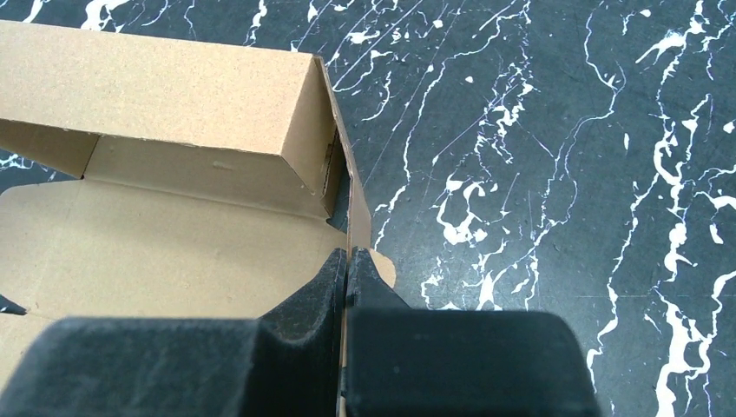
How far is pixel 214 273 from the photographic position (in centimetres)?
22.7

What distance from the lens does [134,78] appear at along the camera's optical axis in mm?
154

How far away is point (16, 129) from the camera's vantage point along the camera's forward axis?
191 millimetres

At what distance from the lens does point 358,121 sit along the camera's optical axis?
0.806 feet

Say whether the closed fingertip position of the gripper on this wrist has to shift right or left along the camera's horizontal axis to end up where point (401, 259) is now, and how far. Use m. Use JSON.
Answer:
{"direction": "right", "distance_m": 0.027}

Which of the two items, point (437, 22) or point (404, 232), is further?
point (437, 22)

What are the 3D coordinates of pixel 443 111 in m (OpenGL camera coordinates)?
(0.048, 0.065, -0.242)

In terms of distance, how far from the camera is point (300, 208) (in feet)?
0.76

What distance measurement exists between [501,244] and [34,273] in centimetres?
28.9

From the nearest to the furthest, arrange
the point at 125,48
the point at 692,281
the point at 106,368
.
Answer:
the point at 106,368, the point at 125,48, the point at 692,281

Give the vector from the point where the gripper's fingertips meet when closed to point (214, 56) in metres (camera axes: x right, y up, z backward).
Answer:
(-0.056, 0.083, -0.006)

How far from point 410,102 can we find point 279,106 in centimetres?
12.2

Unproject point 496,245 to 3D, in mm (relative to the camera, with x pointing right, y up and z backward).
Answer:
(74, -19, -218)

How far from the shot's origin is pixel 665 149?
0.22 metres

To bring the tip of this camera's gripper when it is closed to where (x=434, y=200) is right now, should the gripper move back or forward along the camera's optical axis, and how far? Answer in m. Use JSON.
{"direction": "forward", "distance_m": 0.079}

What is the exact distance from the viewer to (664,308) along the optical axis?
0.660 feet

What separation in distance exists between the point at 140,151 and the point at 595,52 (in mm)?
304

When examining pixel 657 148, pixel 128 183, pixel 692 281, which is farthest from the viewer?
pixel 128 183

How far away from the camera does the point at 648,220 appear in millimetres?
214

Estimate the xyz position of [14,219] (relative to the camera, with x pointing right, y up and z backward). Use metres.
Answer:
(-0.235, -0.005, -0.247)

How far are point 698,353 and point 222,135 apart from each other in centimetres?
25.5

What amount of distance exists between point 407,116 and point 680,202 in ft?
0.55

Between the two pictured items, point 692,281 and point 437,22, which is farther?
point 437,22

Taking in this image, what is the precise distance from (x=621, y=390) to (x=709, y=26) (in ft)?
0.77

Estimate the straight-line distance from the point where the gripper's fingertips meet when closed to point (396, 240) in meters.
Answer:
0.08

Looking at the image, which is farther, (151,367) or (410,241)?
(410,241)

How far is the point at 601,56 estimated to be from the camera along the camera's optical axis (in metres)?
0.24
